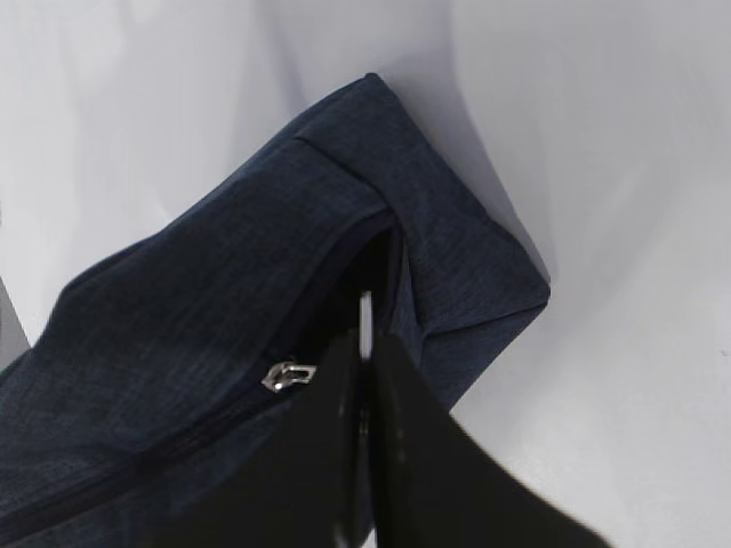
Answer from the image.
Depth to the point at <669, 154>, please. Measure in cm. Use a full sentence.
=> The distance from the camera to the point at <669, 154> is 20.4 centimetres.
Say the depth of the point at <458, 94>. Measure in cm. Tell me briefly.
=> The depth of the point at <458, 94> is 24.7 centimetres.
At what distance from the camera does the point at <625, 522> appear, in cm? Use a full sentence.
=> Looking through the camera, the point at <625, 522> is about 26.6 centimetres away.
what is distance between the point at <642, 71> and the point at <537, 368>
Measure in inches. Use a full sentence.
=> The vector from the point at <642, 71> to the point at <537, 368> has a length of 5.5 inches.
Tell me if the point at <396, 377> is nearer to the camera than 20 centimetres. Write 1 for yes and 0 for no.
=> 1
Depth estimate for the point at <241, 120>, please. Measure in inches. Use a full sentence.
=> The camera is separated from the point at <241, 120> by 13.4 inches.
